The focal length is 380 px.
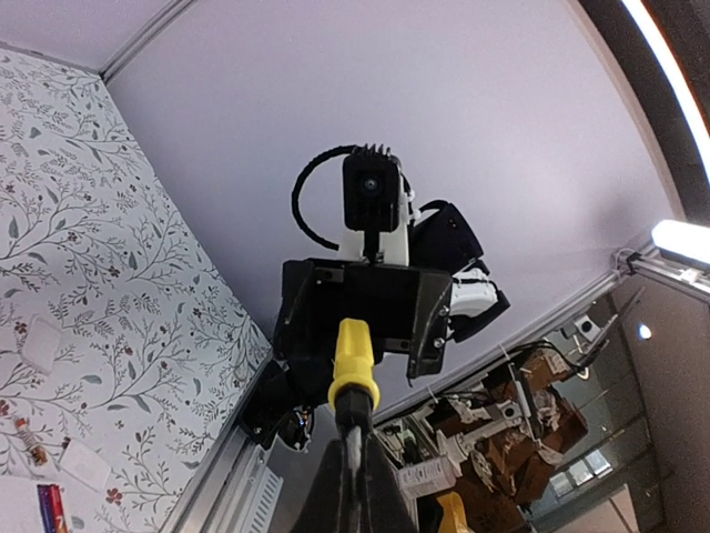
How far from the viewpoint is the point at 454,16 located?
0.63m

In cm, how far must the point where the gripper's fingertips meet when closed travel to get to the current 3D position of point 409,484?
85.7

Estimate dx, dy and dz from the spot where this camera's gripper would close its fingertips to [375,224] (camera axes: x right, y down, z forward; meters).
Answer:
(0.015, -0.076, 0.153)

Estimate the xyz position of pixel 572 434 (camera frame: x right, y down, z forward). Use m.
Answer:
(2.718, 2.129, 3.793)

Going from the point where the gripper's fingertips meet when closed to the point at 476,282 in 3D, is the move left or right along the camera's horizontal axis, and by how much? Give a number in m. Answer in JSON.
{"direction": "right", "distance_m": 0.179}

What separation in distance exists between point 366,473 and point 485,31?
31.07 inches

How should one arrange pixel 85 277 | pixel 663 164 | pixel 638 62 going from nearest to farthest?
pixel 85 277
pixel 638 62
pixel 663 164

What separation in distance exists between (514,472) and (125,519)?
4.60 m

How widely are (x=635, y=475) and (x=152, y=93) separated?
576.8 cm

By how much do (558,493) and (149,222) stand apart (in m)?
5.37

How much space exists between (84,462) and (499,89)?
0.84m

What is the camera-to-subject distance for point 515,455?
3712 millimetres

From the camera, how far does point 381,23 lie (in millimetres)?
646

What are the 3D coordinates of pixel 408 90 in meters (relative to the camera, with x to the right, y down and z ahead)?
(0.108, -0.327, 0.669)

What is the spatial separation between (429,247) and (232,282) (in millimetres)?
540

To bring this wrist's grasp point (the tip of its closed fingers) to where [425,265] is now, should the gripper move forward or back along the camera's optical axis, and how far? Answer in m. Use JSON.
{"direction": "forward", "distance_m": 0.227}

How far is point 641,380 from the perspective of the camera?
3482mm

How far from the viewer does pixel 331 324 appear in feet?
0.86

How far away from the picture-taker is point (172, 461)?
35.2cm

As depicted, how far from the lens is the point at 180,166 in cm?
72.3

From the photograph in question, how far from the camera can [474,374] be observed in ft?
2.49

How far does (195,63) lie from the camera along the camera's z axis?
0.69 m

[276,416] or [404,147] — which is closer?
[276,416]

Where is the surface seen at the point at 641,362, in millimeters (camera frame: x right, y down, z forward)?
(3335, 1161, 3382)

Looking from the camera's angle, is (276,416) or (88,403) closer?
(88,403)

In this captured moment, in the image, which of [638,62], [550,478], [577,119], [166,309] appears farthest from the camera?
[550,478]

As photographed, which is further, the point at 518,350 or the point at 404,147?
the point at 518,350
